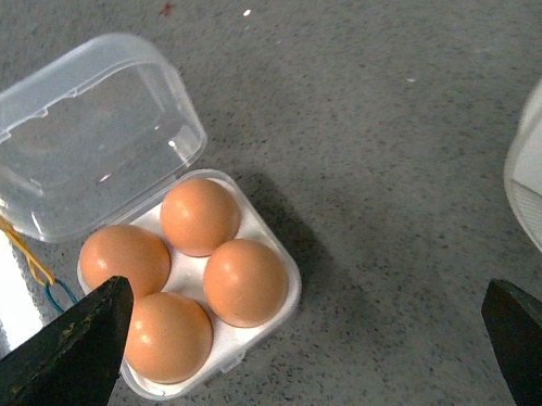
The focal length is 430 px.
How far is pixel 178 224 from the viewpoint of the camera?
0.211m

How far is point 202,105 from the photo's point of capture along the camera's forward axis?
0.307 metres

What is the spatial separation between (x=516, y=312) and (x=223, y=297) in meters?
0.130

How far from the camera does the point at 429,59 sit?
29.8 centimetres

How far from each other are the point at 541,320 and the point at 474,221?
0.178 meters

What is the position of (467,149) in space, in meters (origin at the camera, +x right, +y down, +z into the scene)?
(0.122, -0.033, 0.268)

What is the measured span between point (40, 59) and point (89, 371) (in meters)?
0.335

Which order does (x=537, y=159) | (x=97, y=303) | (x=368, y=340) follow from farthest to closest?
(x=368, y=340), (x=537, y=159), (x=97, y=303)

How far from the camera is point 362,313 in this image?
0.237 metres

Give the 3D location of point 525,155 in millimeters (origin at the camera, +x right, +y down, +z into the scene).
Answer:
(112, -21, 190)

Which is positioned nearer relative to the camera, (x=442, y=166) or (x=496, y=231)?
(x=496, y=231)

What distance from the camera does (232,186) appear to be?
23.2 centimetres

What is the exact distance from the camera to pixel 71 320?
0.267ft

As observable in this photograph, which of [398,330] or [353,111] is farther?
[353,111]

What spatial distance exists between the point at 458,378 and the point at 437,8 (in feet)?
0.830

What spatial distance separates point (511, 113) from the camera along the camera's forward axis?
10.71 inches

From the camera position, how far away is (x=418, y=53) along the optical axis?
0.301 m

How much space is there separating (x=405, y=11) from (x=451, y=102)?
0.283 ft

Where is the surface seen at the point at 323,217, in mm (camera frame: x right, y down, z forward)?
(31, 9, 262)

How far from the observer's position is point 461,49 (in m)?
0.298

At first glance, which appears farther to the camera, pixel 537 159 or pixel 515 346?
pixel 537 159

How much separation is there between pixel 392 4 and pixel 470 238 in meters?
0.188

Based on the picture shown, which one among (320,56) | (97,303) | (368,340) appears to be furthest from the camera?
(320,56)
